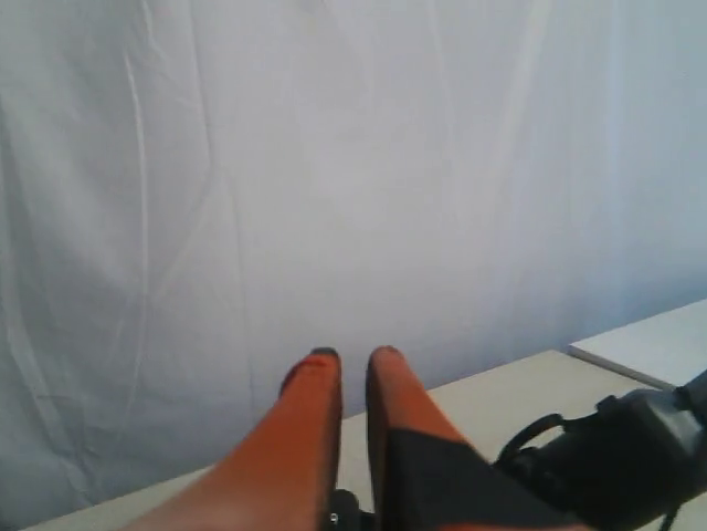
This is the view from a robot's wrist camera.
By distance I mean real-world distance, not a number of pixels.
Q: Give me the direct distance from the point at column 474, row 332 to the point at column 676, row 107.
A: approximately 0.77 meters
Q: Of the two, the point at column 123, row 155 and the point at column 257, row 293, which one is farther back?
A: the point at column 257, row 293
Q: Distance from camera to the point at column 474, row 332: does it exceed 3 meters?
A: no
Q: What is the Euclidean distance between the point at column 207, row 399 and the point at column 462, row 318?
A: approximately 0.51 meters
